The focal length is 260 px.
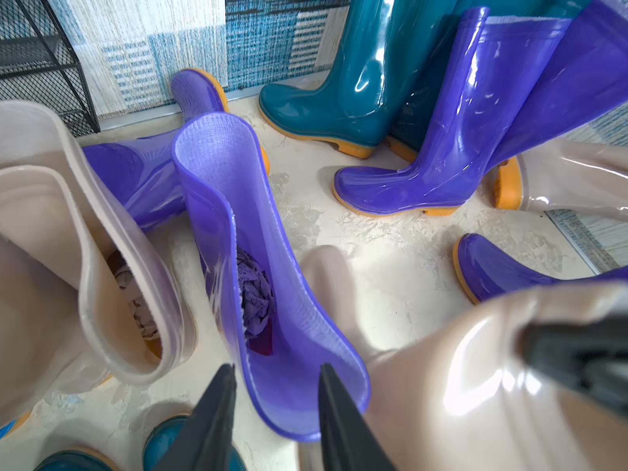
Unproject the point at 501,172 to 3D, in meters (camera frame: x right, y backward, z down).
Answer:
(0.342, -0.541, -0.111)

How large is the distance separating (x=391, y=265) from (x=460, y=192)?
16.3 centimetres

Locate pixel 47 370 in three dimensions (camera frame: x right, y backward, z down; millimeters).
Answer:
(-195, -170, 93)

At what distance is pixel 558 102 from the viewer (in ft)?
1.29

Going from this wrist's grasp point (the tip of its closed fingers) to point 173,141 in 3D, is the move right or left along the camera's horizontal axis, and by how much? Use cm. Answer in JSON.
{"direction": "left", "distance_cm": 6.2}

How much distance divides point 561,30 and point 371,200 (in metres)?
0.29

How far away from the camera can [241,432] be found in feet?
1.04

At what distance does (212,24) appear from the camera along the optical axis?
409mm

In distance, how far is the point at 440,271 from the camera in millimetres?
480

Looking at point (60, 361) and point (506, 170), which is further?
point (506, 170)

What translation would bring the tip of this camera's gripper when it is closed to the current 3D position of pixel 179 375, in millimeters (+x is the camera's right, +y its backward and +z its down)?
(-158, -220, 117)

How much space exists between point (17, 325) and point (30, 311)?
0.02 metres

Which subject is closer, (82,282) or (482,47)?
(82,282)

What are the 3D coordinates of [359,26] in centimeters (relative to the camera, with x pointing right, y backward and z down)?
(6.2, -37.7, -27.6)

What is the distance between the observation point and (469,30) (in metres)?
0.34

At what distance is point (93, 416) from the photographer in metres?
0.28

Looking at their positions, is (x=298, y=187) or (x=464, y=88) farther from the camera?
(x=298, y=187)

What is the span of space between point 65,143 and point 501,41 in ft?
1.56

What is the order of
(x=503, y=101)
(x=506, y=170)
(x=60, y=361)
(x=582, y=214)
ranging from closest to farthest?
(x=60, y=361) < (x=503, y=101) < (x=506, y=170) < (x=582, y=214)

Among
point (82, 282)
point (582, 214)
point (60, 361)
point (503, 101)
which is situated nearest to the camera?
point (82, 282)

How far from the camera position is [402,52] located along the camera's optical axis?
40.2 centimetres

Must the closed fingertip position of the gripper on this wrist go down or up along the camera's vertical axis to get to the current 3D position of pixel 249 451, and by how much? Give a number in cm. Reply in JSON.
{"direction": "down", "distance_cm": 19.3}

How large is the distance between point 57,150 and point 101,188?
0.04 meters

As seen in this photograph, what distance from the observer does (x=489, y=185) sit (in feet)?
1.93

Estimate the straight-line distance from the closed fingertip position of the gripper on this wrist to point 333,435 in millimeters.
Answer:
26

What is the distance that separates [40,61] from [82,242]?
40.9 cm

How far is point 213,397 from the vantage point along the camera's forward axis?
0.07m
